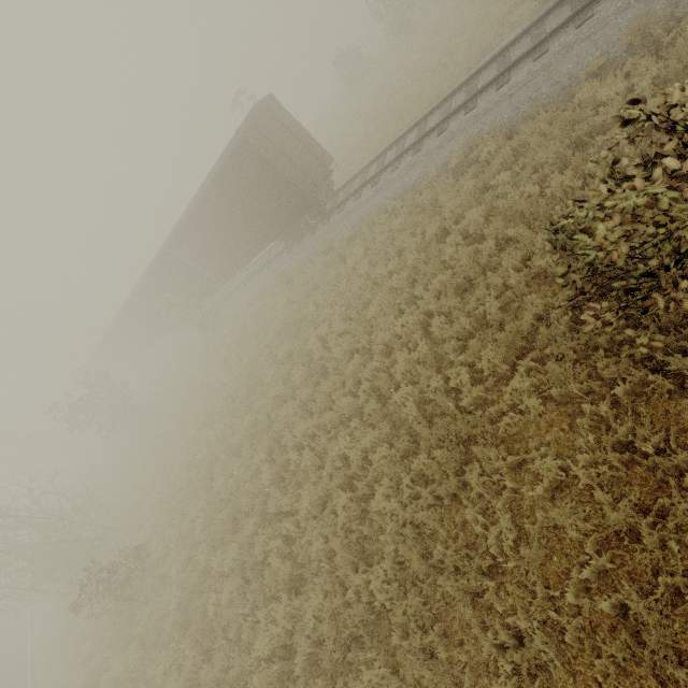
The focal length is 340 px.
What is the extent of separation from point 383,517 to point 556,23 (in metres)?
13.8

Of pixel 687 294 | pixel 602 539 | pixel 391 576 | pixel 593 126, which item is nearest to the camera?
pixel 687 294

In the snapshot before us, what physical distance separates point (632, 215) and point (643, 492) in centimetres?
327

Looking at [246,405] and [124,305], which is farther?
[124,305]

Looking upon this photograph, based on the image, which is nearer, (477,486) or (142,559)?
(477,486)

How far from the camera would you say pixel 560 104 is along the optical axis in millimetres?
8617

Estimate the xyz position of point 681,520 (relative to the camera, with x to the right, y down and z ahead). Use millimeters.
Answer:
(3391, 1779, 3461)

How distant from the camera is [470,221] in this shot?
8.61m

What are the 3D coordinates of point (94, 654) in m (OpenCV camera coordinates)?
(-9.04, 11.21, 12.44)

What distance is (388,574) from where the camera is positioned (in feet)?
18.6

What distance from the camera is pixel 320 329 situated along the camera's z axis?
11.5 metres

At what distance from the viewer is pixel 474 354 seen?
6586 millimetres

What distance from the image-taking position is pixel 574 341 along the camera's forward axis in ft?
16.6

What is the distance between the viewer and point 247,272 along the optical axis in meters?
23.4

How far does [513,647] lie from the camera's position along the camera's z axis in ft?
13.5

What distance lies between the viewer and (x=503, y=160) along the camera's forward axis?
9.03m

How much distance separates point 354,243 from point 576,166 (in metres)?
7.56

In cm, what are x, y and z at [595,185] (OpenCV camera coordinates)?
(471, -297, 645)

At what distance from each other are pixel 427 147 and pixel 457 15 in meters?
12.5

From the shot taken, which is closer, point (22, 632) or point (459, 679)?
point (459, 679)

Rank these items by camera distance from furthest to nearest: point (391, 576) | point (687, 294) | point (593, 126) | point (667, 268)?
point (593, 126), point (391, 576), point (687, 294), point (667, 268)

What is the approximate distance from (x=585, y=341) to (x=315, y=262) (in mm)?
11247
